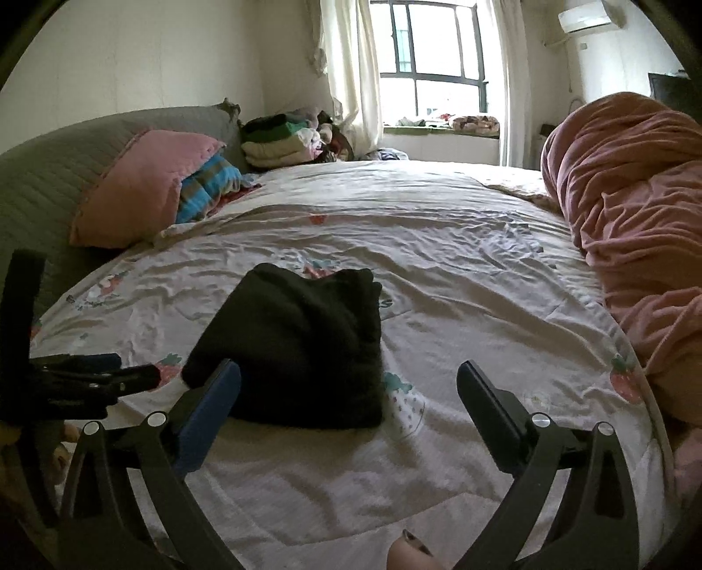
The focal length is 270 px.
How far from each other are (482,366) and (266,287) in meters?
0.28

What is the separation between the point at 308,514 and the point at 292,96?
3.02m

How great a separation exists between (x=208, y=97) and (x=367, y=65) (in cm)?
144.4

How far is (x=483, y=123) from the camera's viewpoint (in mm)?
2173

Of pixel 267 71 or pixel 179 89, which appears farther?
pixel 267 71

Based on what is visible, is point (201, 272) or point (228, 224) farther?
point (228, 224)

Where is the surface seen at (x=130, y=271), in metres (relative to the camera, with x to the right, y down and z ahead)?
(-0.592, -0.045, 0.554)

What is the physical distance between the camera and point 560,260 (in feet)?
1.42

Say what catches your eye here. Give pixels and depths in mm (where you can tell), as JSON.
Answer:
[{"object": "folded black garment", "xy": [303, 347], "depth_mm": 254}, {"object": "pink pillow", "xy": [145, 184], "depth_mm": 619}, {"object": "striped blanket", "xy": [206, 184], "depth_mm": 815}, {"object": "bunched pink duvet", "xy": [636, 228]}, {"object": "window", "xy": [430, 66]}, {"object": "strawberry-print bed sheet", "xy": [474, 272], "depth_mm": 411}]

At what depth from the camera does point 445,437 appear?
0.629 feet

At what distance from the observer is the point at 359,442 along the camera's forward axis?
20.4 cm

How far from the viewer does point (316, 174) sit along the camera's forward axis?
1.31 meters

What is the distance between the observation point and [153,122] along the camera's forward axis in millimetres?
879

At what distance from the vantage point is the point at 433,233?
0.55 m

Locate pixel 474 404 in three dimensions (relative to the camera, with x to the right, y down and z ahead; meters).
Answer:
(0.048, 0.044, 0.088)

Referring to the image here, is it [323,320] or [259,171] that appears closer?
[323,320]

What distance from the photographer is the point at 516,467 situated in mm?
53

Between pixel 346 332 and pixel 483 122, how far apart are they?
2.96m
